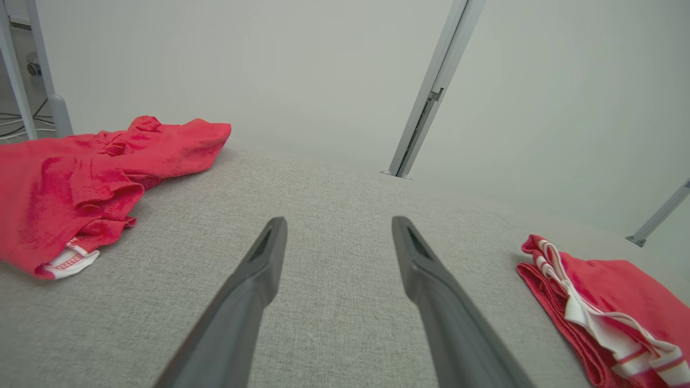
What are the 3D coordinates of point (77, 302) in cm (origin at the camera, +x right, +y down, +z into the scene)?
(-17.3, 6.2, 16.0)

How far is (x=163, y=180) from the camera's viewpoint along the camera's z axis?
0.28 m

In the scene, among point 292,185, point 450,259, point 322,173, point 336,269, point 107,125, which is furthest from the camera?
point 107,125

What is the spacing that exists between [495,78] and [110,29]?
0.99 metres

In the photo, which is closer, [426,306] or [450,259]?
[426,306]

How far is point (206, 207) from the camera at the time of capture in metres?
0.26

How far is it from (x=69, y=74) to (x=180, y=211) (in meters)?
0.80

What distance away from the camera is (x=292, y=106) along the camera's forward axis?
0.72m

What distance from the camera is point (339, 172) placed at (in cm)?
42.6

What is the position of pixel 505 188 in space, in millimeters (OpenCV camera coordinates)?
(531, -58, 871)

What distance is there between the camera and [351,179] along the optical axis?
408mm

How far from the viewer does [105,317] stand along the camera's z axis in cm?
15.7

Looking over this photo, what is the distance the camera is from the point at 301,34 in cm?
62.8

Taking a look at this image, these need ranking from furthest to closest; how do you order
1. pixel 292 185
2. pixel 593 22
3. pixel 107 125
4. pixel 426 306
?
pixel 107 125
pixel 593 22
pixel 292 185
pixel 426 306

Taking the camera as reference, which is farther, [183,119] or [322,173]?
[183,119]

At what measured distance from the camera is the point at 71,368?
13.2cm

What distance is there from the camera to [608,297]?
10.15 inches

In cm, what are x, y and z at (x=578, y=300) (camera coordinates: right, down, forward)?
(22.2, 9.1, 24.3)

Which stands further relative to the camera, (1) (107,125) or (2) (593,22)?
(1) (107,125)

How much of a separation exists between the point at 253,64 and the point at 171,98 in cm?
25.4

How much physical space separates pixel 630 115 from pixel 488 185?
446 millimetres

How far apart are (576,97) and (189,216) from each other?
3.196 feet

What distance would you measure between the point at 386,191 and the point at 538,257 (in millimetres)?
204
